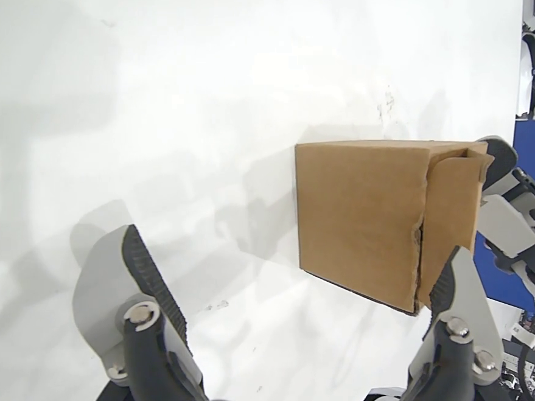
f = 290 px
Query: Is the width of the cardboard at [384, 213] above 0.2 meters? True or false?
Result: false
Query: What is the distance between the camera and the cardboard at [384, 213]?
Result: about 5.6 inches
